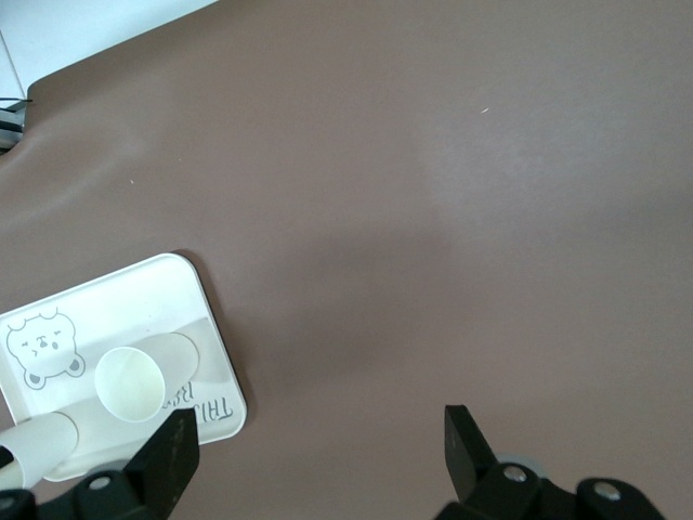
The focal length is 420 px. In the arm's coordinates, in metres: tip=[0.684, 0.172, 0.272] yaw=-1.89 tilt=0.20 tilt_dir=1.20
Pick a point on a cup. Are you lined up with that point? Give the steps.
Cup: pixel (138, 376)
Where the gripper would land: (389, 291)
Gap right in the picture ≈ -0.259 m
Gap up in the picture ≈ -0.087 m
Picture right, in the arm's axes = (cos(yaw), sin(yaw)) = (cos(-1.89), sin(-1.89)) = (-0.314, -0.949)
Picture up, in the arm's axes = (-sin(yaw), cos(yaw)) = (0.949, -0.314)
Move = gap right · picture right + gap up · picture up = -0.259 · (-0.314, -0.949) + (-0.087) · (0.949, -0.314) = (-0.001, 0.273) m
Goal = tip + move = (0.684, 0.172) + (-0.001, 0.273) = (0.683, 0.445) m
Distance to move = √((-0.001)² + 0.273²) = 0.273 m
Lined up (within 0.02 m)? 0.273 ≥ 0.02, so no
